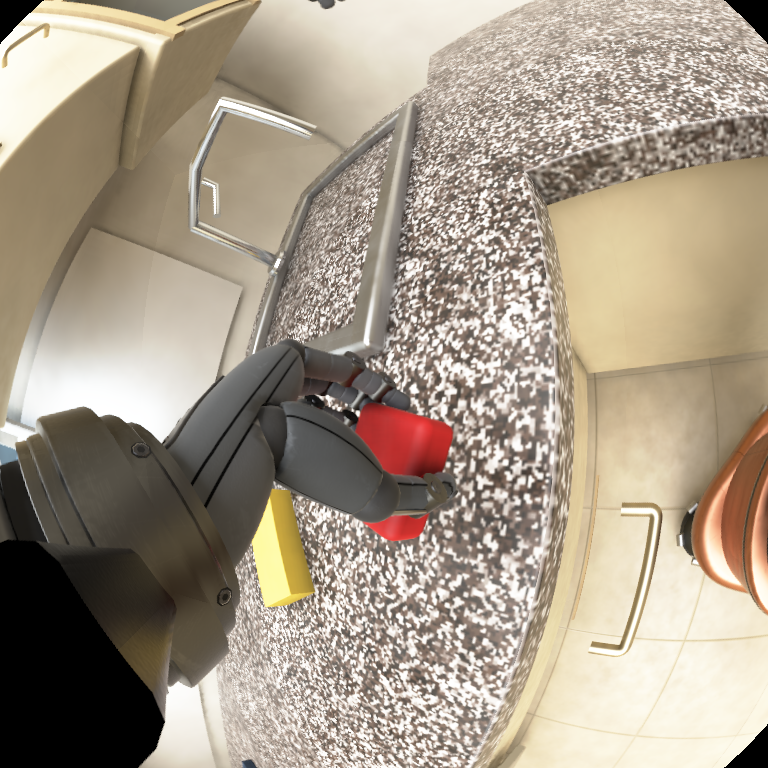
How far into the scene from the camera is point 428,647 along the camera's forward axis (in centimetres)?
19.0

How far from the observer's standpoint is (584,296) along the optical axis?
1.663 ft

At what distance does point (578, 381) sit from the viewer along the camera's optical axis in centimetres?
77.5

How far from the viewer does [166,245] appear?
772mm

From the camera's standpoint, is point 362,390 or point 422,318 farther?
point 422,318

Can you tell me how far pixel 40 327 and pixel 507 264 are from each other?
1.123m

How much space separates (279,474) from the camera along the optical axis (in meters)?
0.077

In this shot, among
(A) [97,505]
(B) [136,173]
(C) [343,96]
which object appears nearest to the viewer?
(A) [97,505]

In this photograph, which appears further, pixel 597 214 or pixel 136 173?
pixel 136 173

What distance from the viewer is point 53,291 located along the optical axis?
1.653 feet

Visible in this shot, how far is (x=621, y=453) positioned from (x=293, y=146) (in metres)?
1.858

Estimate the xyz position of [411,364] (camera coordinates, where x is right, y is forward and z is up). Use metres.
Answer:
(0.027, 0.299, 0.019)

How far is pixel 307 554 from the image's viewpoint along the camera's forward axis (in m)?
0.341

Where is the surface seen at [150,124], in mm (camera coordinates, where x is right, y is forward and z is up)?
(-582, 412, 647)

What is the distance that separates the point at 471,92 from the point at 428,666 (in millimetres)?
784

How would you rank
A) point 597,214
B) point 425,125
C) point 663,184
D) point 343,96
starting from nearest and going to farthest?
point 663,184
point 597,214
point 425,125
point 343,96

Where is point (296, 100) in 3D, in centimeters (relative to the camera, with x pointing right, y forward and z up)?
(-43.2, 102.6, 139.9)

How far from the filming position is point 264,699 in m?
0.330

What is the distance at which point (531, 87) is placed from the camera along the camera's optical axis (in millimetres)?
258

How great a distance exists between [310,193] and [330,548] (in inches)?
33.59

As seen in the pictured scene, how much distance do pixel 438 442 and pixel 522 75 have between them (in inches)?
22.26

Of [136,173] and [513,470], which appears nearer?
[513,470]

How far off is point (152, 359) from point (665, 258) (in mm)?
1223
